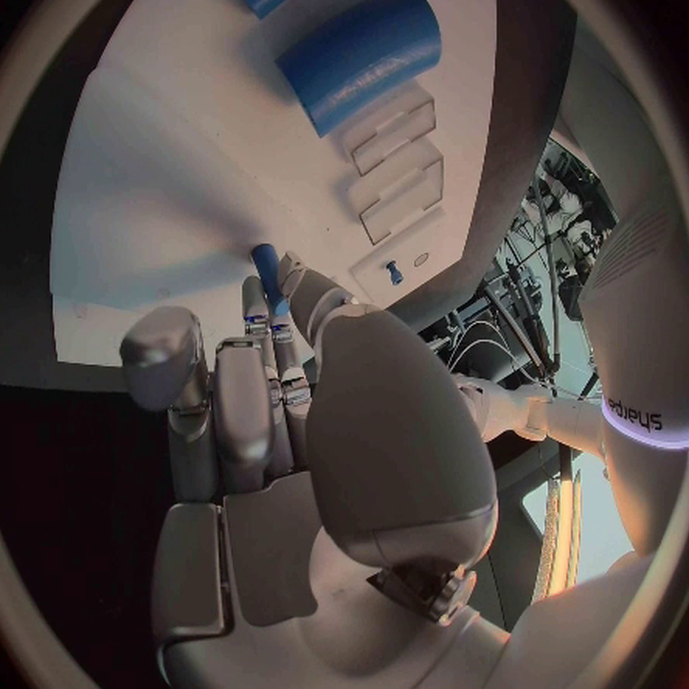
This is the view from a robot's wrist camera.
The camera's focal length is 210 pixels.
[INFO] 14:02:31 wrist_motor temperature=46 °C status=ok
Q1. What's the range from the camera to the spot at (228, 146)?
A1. around 72 millimetres

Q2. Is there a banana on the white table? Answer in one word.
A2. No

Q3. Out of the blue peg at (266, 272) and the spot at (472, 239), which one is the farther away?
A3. the spot at (472, 239)

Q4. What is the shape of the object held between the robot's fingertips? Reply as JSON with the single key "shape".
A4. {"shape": "cylinder"}

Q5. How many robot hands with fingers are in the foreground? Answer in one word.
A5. One

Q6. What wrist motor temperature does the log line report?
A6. The log line reports a wrist motor temperature of 46 °C.

